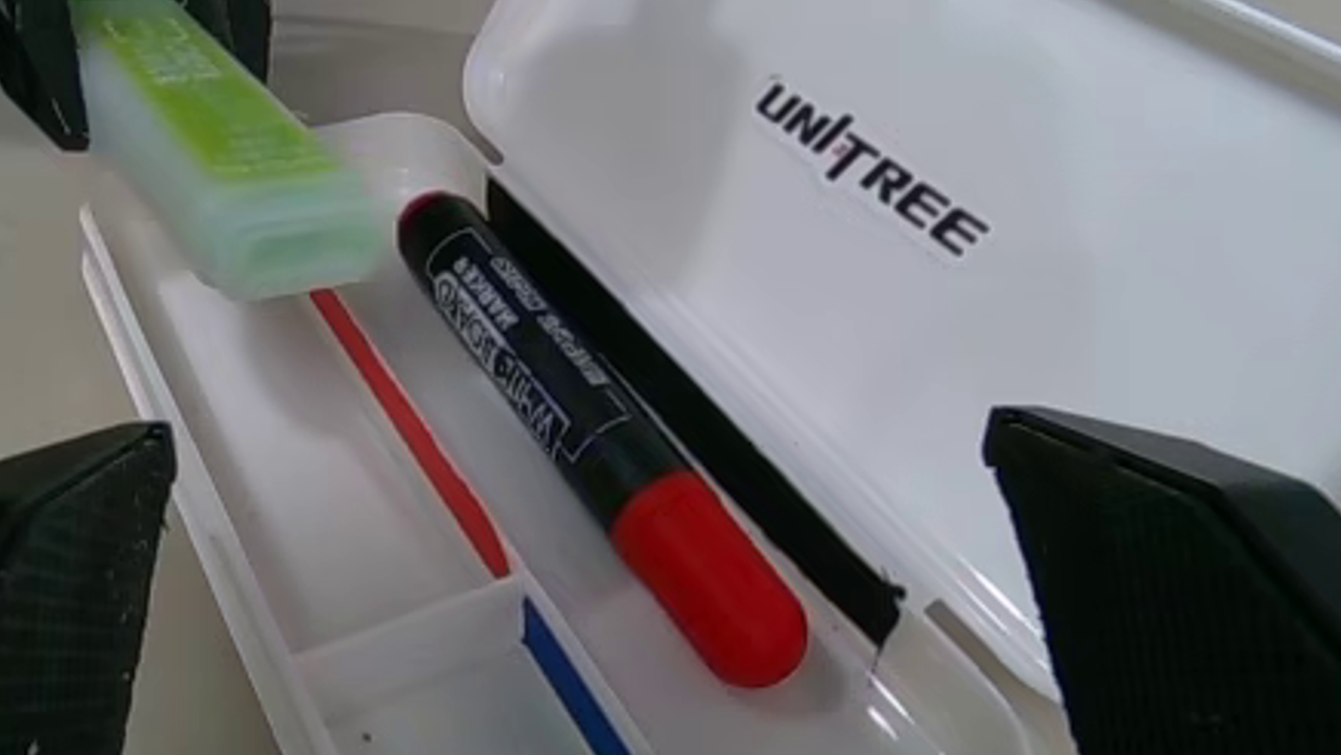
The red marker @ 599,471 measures 1.3 centimeters across.
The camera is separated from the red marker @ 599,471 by 15.2 centimeters.
